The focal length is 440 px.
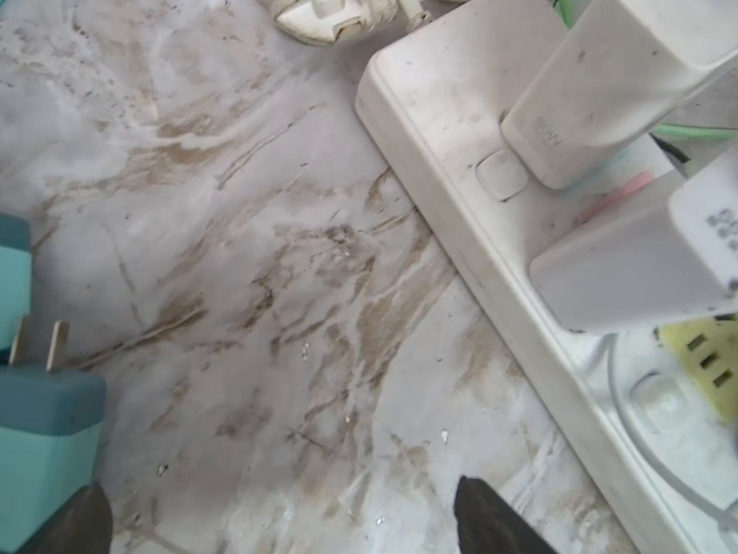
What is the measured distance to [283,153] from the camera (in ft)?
0.573

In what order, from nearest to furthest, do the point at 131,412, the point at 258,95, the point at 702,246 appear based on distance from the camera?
the point at 702,246 < the point at 131,412 < the point at 258,95

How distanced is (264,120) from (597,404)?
0.506ft

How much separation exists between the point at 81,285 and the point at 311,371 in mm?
91

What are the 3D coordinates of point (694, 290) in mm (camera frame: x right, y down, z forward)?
(69, 2, 112)

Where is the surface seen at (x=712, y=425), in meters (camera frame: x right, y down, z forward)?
(0.107, 0.044, 0.167)

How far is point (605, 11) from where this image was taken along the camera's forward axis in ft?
0.374

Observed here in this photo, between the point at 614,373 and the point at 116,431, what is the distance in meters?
0.169

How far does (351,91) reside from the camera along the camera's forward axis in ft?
0.615

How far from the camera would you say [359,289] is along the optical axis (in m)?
0.173

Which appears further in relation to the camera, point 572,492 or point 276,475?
point 572,492

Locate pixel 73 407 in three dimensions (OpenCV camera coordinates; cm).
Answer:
(-8.6, 3.6, 11.4)

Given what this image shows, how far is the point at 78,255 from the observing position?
0.483 ft

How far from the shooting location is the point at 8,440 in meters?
0.108

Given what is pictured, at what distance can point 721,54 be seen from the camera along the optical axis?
113 mm

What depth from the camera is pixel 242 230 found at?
0.165m

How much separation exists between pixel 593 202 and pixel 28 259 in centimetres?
20.1

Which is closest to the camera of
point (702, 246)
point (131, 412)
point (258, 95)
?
point (702, 246)

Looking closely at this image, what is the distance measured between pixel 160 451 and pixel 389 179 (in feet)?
0.430

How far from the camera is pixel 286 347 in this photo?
0.162 meters

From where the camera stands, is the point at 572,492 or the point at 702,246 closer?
the point at 702,246

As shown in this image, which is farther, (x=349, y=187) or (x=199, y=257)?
(x=349, y=187)

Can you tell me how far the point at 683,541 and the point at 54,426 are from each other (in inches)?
7.62
